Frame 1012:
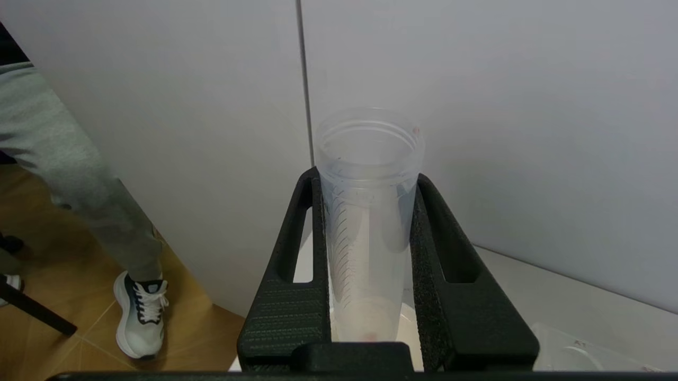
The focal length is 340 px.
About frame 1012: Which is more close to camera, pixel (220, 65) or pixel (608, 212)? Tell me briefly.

Pixel (608, 212) sits closer.

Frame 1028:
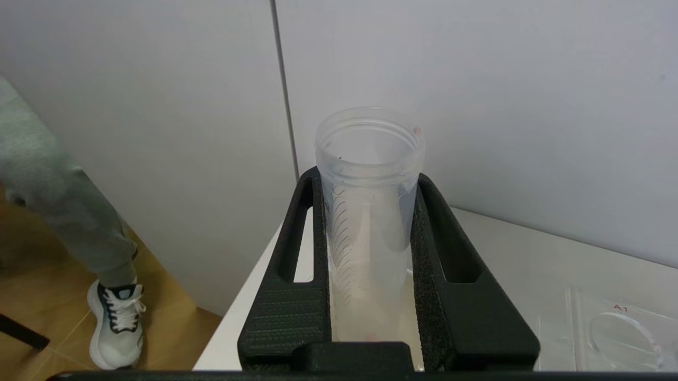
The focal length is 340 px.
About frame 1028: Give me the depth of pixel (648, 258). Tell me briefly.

279 mm from the camera.

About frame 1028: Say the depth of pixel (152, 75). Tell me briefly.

Roughly 337 mm.

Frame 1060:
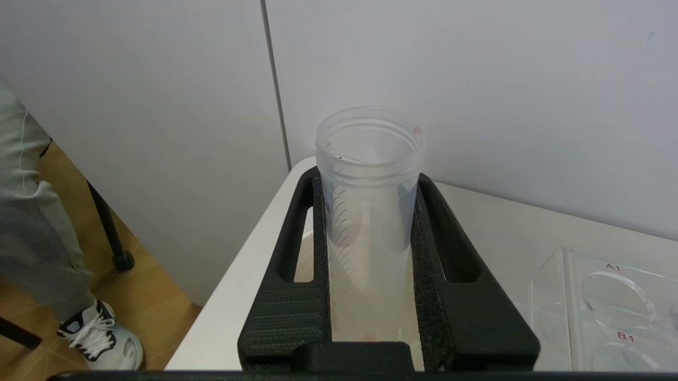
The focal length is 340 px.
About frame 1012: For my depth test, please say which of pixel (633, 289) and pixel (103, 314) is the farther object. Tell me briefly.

That's pixel (103, 314).

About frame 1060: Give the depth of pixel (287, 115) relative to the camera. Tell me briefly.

It's about 321 mm away.

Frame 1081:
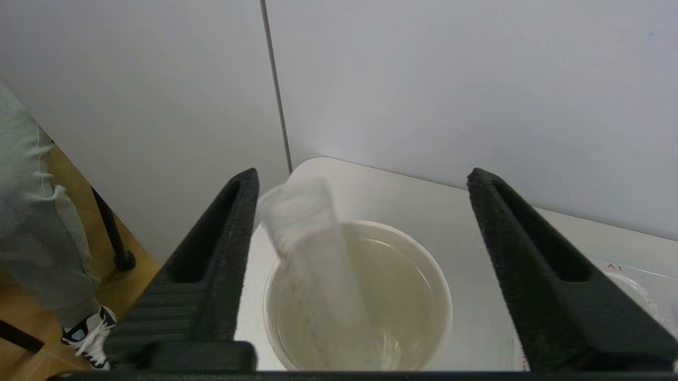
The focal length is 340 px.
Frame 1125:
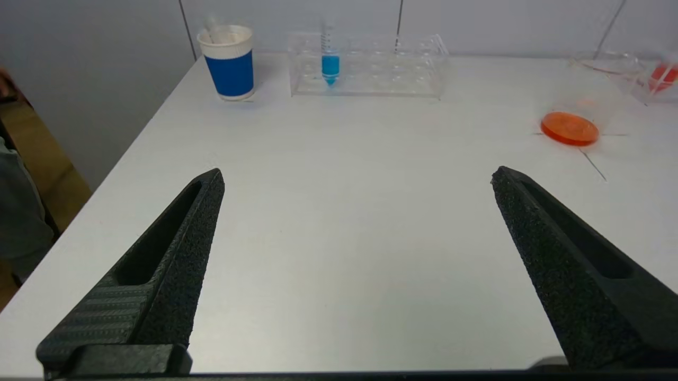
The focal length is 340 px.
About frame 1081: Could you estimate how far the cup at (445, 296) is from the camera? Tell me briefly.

Depth: 137 mm.

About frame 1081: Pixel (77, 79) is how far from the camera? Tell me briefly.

Maybe 395 mm.

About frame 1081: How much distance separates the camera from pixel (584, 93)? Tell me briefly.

221 mm, roughly.

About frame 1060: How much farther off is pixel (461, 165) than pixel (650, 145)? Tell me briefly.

My estimate is 65 mm.

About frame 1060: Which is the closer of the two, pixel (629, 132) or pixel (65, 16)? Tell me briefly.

pixel (629, 132)

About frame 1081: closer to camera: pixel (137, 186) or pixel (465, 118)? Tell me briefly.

Going with pixel (465, 118).

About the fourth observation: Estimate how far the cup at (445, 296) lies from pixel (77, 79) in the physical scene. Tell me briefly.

Best guess: 464 mm.

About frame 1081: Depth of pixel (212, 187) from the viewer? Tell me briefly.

Somewhere near 478 mm.

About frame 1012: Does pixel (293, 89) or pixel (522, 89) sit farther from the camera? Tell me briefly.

Probably pixel (293, 89).

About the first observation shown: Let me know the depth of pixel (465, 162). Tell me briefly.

Roughly 288 mm.

